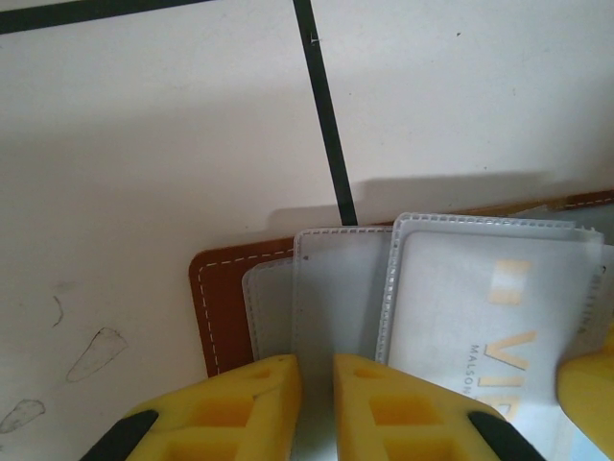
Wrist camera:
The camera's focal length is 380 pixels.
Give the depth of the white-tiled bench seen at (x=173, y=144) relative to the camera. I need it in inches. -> approximately 3.3 in
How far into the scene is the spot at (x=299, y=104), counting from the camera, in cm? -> approximately 8.7 cm
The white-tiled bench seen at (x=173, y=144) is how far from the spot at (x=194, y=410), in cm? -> approximately 5.4 cm
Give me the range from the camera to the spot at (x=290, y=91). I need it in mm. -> approximately 86 mm
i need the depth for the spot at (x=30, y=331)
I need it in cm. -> approximately 8.3 cm
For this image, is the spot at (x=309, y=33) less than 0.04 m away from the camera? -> nope
